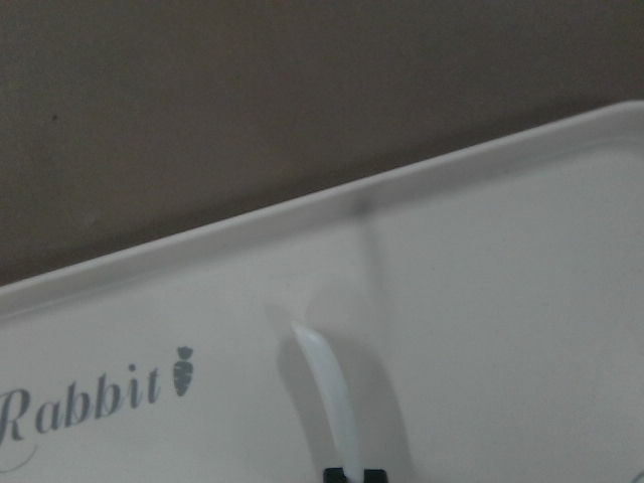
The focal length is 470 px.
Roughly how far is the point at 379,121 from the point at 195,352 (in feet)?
0.343

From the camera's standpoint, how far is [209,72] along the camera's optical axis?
6.61 inches

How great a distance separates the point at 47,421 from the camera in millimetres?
167

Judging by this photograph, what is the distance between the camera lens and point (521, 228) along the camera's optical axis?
162mm

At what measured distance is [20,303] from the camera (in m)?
0.164

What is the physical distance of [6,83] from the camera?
17.0 cm

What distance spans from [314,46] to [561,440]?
0.532 ft

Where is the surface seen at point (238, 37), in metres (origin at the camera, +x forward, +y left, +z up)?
(0.168, 0.030, 0.074)

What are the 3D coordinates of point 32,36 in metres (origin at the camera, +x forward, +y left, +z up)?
(0.170, 0.106, 0.076)

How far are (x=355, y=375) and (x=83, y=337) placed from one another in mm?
98

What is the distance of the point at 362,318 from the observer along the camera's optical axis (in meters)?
0.164

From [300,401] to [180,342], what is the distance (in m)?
0.047

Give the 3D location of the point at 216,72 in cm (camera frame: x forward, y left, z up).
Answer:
(16.8, 3.8, 6.1)

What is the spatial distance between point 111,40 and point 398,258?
13.0 cm

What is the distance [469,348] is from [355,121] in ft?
0.292

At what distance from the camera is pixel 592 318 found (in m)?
0.161

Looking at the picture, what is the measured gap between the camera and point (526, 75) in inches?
6.47

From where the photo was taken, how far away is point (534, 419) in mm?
161
